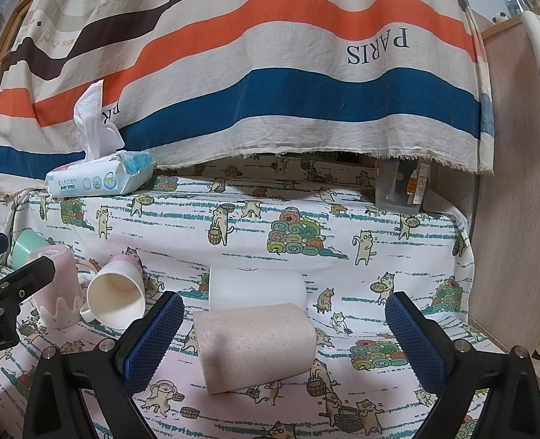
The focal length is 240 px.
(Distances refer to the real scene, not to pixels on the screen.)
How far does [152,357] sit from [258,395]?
15.6 centimetres

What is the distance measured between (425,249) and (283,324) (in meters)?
0.261

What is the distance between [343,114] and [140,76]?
1.170 ft

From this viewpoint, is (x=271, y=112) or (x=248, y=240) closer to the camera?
(x=271, y=112)

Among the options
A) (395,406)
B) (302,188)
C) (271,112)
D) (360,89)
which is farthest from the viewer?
(302,188)

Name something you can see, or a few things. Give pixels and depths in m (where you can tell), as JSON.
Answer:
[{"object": "wooden panel", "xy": [523, 213]}, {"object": "speckled beige cup", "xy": [255, 347], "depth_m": 0.175}, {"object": "white cup", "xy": [257, 286], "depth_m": 0.266}, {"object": "clear container", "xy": [400, 189]}]

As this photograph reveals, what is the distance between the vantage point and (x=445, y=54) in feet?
0.691

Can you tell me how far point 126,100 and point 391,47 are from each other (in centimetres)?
43.9

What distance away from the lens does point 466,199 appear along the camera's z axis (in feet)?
1.060

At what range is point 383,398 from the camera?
0.168 metres

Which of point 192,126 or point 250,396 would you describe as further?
point 192,126

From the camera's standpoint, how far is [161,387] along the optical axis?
0.569 feet

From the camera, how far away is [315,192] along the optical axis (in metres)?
0.403

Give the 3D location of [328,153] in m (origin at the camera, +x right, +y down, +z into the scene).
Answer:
(0.117, -0.133, 0.469)

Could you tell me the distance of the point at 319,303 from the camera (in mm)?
345

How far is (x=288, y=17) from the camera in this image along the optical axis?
0.800 feet

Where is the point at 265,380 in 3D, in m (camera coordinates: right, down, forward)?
(-0.006, 0.147, 0.188)

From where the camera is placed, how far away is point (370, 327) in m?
0.319
